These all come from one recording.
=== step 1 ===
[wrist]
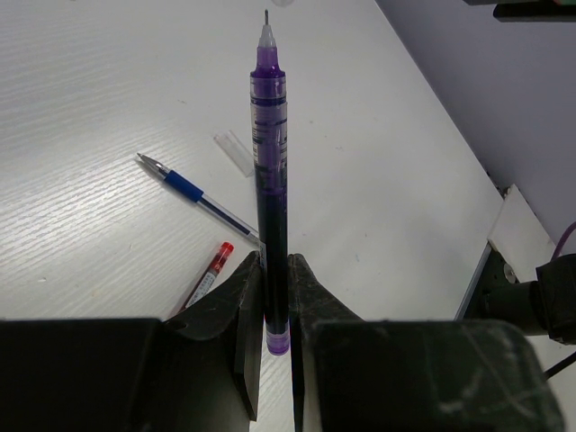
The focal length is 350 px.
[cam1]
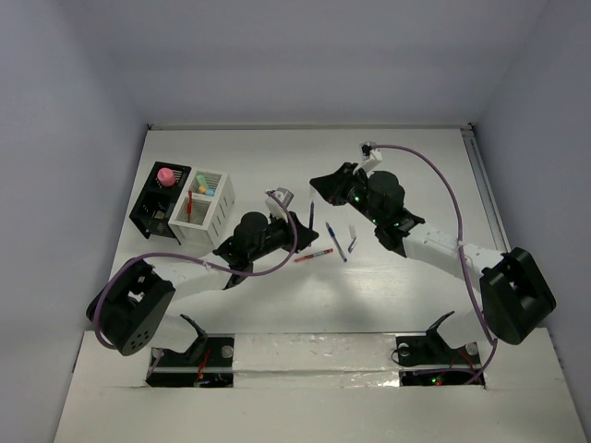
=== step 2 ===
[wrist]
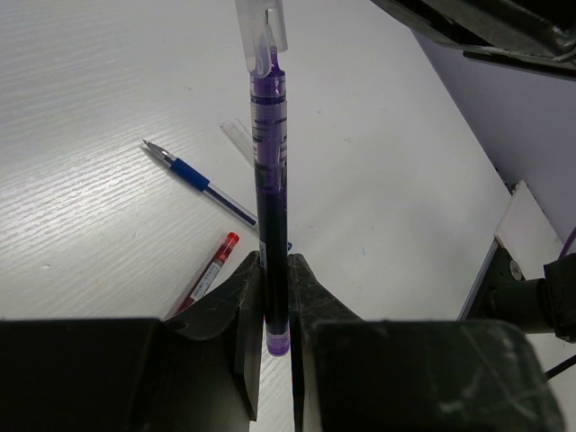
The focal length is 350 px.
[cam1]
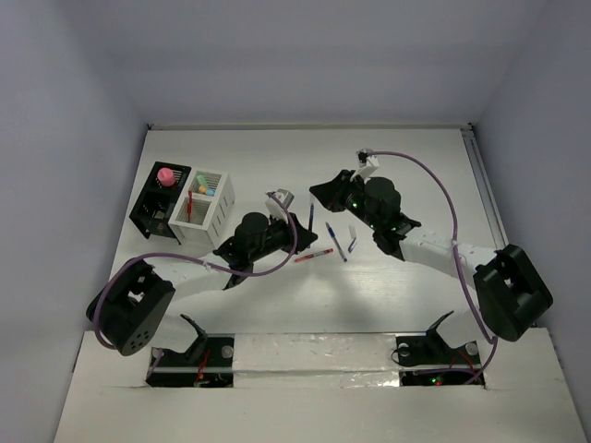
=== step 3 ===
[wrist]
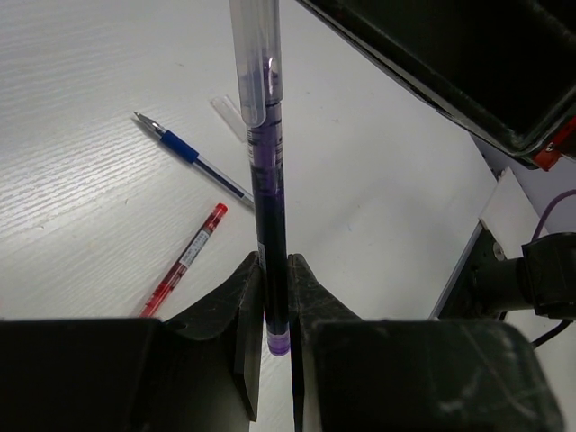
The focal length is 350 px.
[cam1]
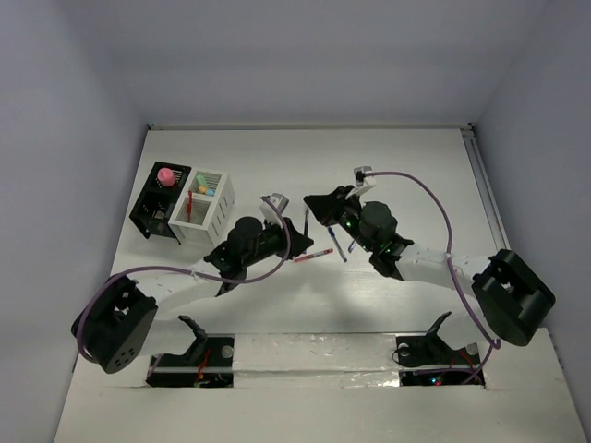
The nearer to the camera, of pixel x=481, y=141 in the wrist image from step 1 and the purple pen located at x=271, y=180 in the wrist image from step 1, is the purple pen located at x=271, y=180 in the wrist image from step 1.
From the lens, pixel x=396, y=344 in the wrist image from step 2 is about 1.3 inches away.
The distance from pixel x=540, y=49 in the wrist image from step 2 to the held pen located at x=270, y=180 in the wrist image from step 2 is 2.8 inches.
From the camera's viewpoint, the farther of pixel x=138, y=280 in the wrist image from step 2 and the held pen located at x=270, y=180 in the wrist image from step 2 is pixel x=138, y=280 in the wrist image from step 2.
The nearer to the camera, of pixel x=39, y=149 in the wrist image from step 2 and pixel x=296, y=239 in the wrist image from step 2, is pixel x=39, y=149 in the wrist image from step 2.
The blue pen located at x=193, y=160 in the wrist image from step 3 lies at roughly 10.7 inches from the camera.
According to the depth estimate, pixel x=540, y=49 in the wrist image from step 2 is 3.0 inches from the camera.
